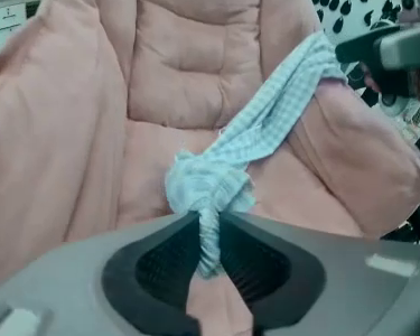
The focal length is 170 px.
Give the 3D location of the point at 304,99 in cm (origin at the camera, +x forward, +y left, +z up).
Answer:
(32.4, -21.2, 14.4)

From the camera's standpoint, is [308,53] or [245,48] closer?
[308,53]

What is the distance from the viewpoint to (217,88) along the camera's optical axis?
0.421 m

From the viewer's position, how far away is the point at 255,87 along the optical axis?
16.67 inches

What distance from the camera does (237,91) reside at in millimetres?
423

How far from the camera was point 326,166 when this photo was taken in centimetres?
30.9

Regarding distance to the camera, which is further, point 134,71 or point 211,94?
point 211,94

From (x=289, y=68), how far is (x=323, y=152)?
8.09 inches

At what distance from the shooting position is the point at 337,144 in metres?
0.285

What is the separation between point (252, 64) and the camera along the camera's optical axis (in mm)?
408

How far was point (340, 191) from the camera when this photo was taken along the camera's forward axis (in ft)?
0.959

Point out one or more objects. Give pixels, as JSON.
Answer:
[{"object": "cloth", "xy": [213, 183]}]

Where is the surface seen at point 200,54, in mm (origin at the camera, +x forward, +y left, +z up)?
(384, 24, 304)

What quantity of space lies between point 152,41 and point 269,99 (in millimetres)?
319

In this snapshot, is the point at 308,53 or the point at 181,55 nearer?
the point at 308,53

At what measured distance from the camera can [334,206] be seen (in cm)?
29.8

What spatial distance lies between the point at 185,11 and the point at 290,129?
398 mm

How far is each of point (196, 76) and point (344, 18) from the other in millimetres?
2938
